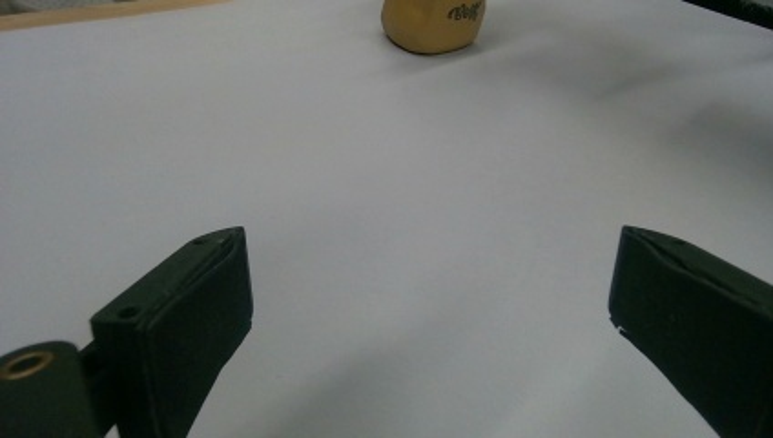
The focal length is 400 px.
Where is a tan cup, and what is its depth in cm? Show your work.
Location: (431, 26)
Edges: (383, 27), (480, 27)
Size in the image = 480 - 383 = 97 px
Physical size: about 7.9 cm
Distance = focal length * physical size / size in the image = 400 * 7.9 / 97 = 32.6 cm
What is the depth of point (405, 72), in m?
0.295
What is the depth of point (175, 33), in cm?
30.7
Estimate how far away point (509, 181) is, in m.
0.218
